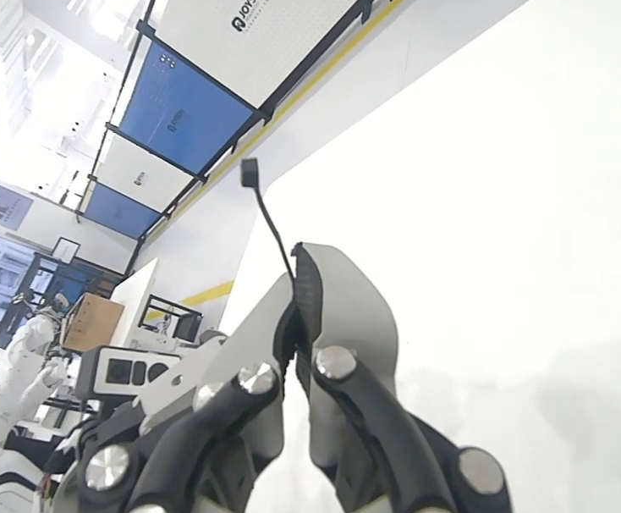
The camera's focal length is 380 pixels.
the surface at (178, 322)-the surface at (222, 381) closer to camera	the surface at (222, 381)
the surface at (85, 250)/the surface at (319, 305) farther from lens	the surface at (85, 250)
sensor-to-surface at (79, 38) distance	4.52m
camera-to-surface at (358, 85) distance	2.07m
distance the surface at (79, 38) to the surface at (358, 85)	4.09m
